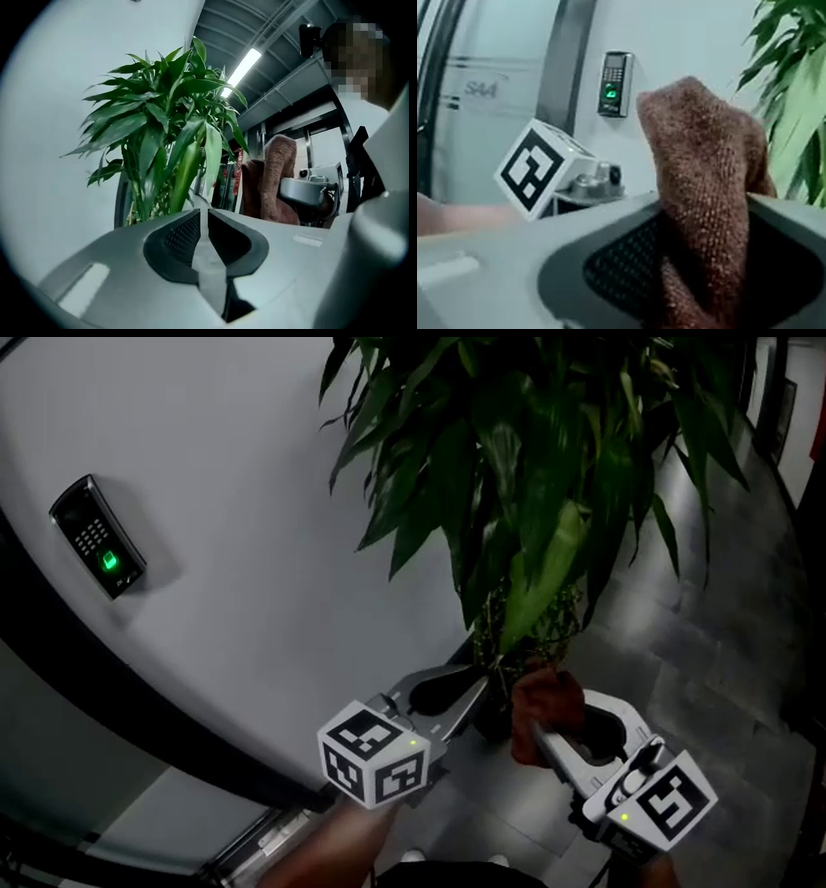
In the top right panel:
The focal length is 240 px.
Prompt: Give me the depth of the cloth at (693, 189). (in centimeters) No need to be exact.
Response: 9

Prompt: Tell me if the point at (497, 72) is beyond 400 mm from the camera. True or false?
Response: true

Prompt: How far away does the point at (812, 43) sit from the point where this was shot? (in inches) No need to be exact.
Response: 10

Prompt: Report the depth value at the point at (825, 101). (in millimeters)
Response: 123

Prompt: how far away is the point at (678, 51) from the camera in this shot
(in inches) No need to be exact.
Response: 24

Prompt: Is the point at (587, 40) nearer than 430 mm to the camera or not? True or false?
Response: false

